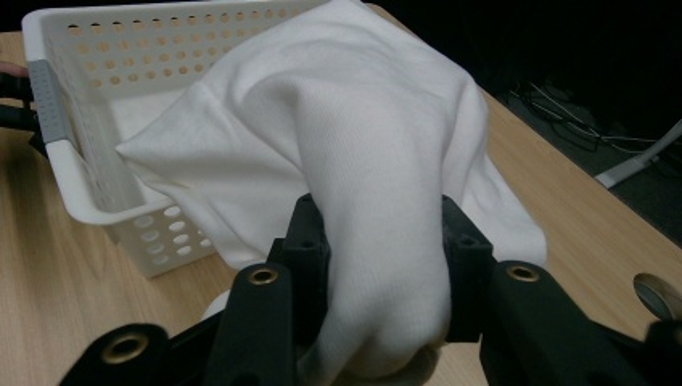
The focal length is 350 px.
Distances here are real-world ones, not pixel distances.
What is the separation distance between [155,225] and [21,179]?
0.519ft

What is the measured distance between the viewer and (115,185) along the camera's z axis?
26.3 centimetres

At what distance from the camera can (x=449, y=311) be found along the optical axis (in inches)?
2.94

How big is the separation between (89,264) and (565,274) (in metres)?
0.378

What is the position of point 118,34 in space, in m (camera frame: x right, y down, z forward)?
(-0.186, -0.134, 0.291)

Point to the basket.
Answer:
[97,200]

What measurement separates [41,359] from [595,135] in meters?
2.262

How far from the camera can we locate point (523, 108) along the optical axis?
6.094 ft

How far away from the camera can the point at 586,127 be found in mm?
1851

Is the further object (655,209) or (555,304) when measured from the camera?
(655,209)

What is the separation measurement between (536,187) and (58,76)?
437 mm

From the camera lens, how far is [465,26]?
4.882 ft

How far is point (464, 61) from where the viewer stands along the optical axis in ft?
5.265

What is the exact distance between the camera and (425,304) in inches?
2.77

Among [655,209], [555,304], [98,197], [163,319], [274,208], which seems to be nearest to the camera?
[555,304]

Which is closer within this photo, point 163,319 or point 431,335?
point 431,335

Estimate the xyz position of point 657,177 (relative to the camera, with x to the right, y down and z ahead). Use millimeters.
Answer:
(1564, -81, 1706)

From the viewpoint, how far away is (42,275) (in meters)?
0.221

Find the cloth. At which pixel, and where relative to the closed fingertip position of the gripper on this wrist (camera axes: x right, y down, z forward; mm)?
(354,185), offset (-6, -10, -35)
